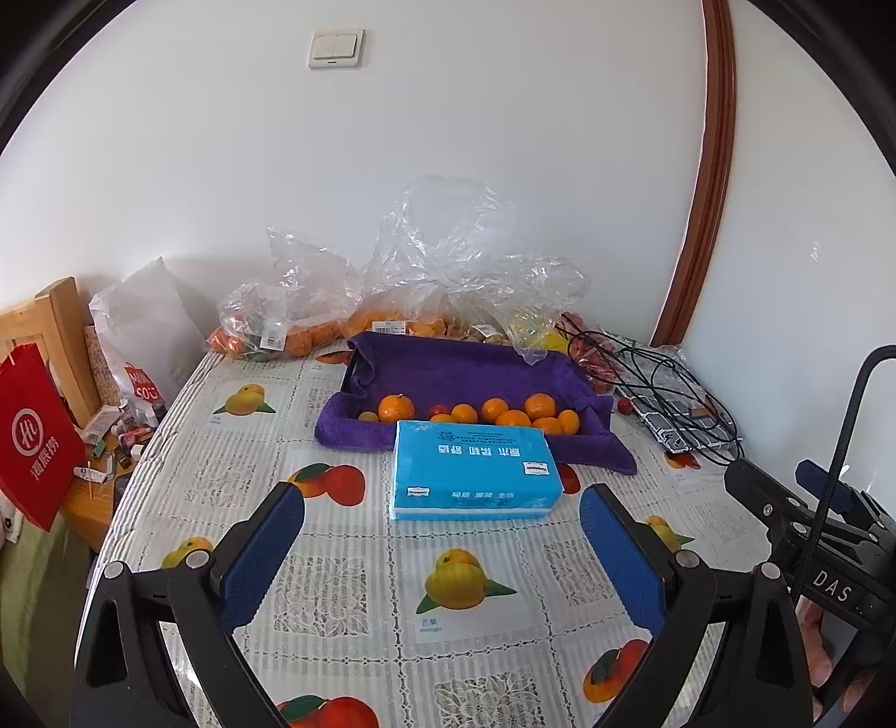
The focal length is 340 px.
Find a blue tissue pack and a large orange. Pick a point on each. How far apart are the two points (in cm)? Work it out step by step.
Blue tissue pack: pixel (452, 471), depth ≈ 29.3 cm
Large orange: pixel (393, 407), depth ≈ 38.3 cm
Difference across the image ≈ 8.1 cm
Depth difference = 38.3 - 29.3 = 9.0 cm
Total distance = √(difference across the image² + depth difference²) = √(8.1² + 9.0²) = 12.1 cm
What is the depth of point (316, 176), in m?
0.48
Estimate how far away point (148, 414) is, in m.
0.48
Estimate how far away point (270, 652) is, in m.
0.18
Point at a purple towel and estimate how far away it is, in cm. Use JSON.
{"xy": [446, 372], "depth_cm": 51.9}
